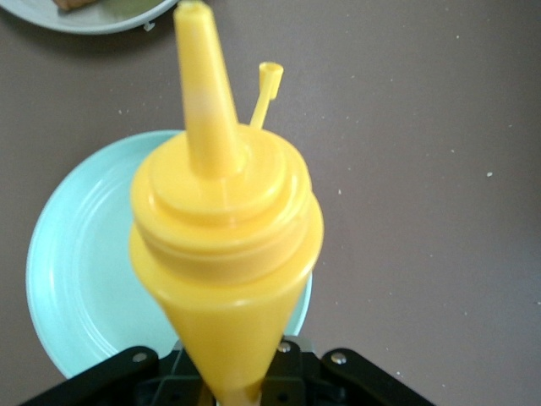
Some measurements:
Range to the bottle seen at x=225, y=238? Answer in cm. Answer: Close to 7.0cm.
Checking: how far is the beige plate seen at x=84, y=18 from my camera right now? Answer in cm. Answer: 24.9cm.
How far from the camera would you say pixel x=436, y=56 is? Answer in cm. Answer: It's 27.3cm away.
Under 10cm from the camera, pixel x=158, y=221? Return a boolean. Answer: true
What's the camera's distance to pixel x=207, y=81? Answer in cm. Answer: I'd say 6.5cm.
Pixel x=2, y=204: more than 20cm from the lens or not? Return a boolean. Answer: true
